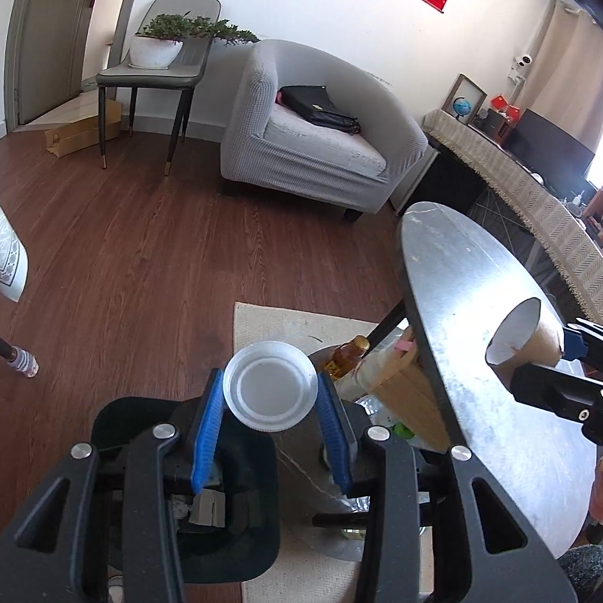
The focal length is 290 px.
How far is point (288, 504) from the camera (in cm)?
40.1
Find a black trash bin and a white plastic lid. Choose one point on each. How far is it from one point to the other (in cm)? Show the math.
Black trash bin: at (235, 524), depth ≈ 43.1 cm
White plastic lid: at (268, 386), depth ≈ 11.9 cm
Offset in the image plane ≈ 39.2 cm
Depth offset = 43.1 - 11.9 = 31.2 cm
Straight-line distance = √(offset in the image plane² + depth offset²) = √(39.2² + 31.2²) = 50.1 cm
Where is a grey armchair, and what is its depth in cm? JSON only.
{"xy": [319, 140], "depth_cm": 86.2}
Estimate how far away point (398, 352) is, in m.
0.344
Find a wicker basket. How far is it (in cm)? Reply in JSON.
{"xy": [398, 387], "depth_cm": 29.4}
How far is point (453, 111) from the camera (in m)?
1.132
